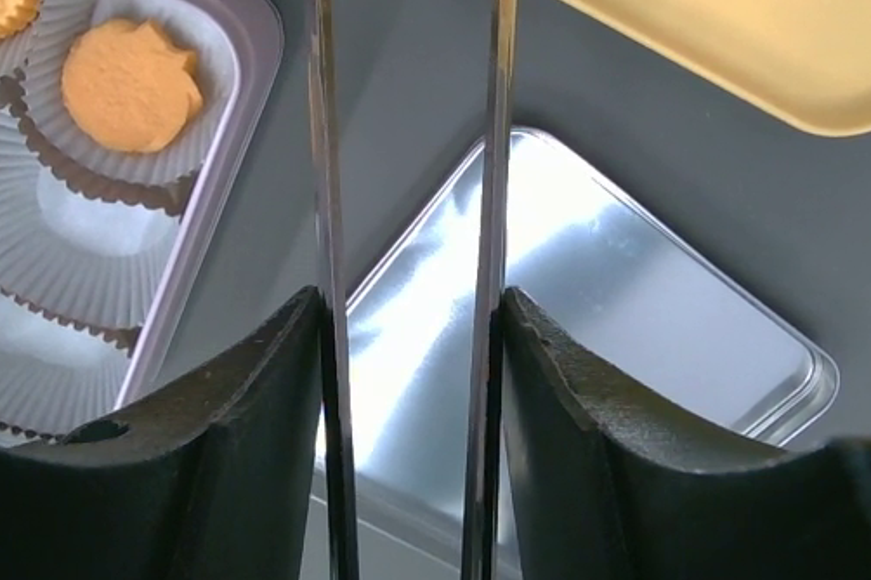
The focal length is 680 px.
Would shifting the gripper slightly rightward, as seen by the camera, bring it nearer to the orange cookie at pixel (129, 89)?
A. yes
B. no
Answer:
B
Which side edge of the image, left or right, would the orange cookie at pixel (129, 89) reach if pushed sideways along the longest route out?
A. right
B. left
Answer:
A
